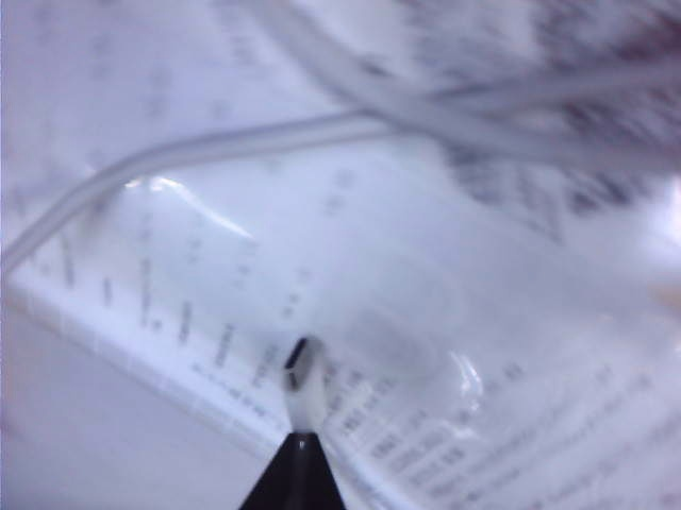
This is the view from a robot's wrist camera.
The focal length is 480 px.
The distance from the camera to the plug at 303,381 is 95 mm.
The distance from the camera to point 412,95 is 64 mm.
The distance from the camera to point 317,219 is 80 mm.
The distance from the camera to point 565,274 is 73 mm.
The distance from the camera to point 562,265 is 72 mm.
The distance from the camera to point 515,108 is 62 mm.
